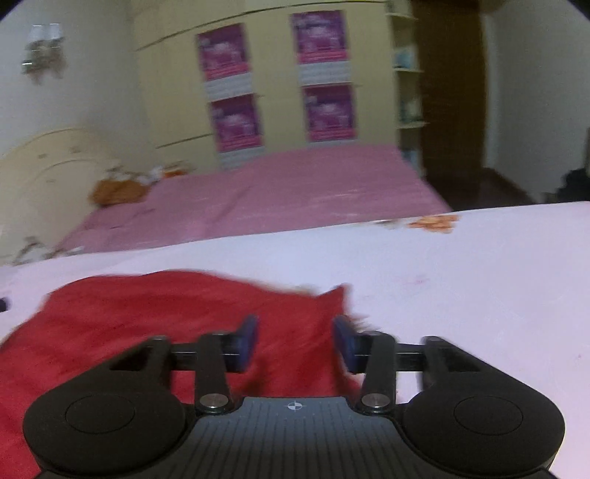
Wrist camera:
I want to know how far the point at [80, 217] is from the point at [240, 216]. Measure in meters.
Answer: Best guess: 1.04 meters.
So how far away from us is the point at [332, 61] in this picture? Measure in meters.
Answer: Approximately 1.61 meters.
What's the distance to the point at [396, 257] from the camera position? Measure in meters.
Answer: 0.31 meters, roughly.
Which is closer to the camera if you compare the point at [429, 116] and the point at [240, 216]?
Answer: Should be the point at [240, 216].
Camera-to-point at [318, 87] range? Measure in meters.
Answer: 1.73 meters.
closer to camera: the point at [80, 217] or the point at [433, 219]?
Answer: The point at [433, 219], by the look of it.
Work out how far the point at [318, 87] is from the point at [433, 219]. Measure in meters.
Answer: Looks like 1.79 meters.
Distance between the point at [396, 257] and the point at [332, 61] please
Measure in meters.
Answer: Around 1.90 meters.
